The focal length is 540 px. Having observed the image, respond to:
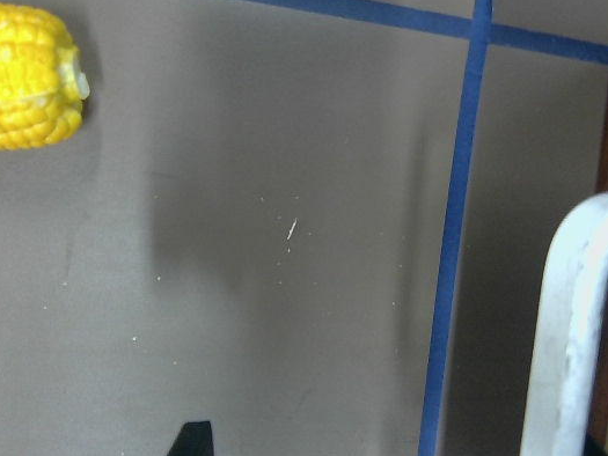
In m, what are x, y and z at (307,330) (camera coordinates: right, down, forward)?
(0.002, 0.054, 0.284)

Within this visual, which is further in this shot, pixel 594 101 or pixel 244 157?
pixel 594 101

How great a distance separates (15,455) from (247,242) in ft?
0.501

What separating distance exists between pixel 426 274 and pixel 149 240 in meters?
0.143

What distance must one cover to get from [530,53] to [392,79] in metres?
0.077

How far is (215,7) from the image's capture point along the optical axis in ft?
0.814

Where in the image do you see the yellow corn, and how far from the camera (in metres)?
[16,73], 0.224 metres

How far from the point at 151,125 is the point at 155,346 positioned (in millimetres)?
107

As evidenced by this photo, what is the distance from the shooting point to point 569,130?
0.946 feet

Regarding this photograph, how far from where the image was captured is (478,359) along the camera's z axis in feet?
1.000

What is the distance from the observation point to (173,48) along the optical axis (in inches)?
9.77

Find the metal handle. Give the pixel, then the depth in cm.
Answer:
(565, 339), 13.7 cm

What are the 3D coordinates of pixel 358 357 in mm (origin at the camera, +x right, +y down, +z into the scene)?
(30, 70, 291)

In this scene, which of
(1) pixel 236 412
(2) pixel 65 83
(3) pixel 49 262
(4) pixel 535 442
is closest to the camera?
(4) pixel 535 442

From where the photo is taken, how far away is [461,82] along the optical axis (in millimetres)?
274

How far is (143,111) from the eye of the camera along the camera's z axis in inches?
9.88

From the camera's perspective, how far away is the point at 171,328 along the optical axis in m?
0.271

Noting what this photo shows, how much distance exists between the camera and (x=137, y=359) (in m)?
0.271

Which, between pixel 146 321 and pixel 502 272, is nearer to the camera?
pixel 146 321
